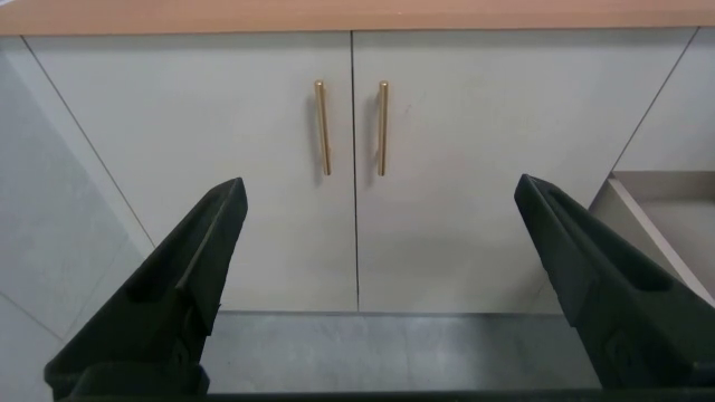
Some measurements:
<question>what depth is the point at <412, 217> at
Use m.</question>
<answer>0.660</answer>
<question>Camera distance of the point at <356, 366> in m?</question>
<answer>0.924</answer>
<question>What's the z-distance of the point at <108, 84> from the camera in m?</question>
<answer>0.473</answer>
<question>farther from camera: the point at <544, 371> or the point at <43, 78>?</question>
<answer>point at <544, 371></answer>
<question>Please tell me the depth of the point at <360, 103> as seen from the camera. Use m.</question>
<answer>0.494</answer>
